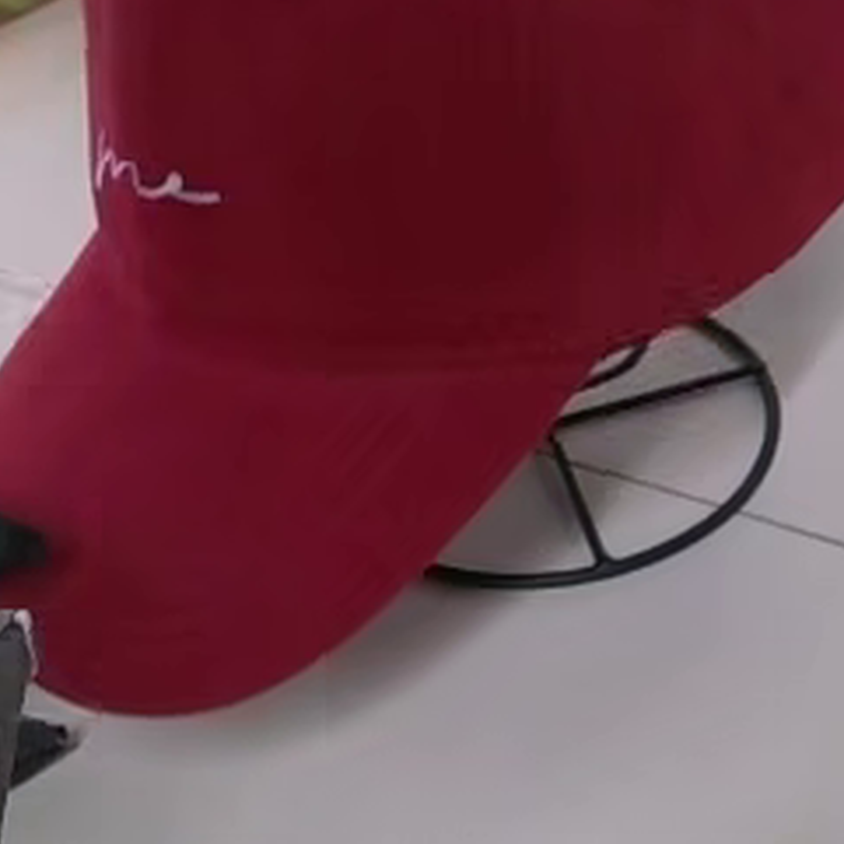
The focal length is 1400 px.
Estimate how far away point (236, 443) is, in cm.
29.5
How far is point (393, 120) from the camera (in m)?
0.264
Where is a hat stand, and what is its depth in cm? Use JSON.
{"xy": [751, 369], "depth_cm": 39.4}
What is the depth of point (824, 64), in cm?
29.1
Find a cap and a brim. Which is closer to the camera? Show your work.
Cap: at (485, 8), depth ≈ 25.7 cm
Brim: at (229, 509), depth ≈ 29.7 cm
Compare the depths: 25.7 < 29.7
Closer: cap
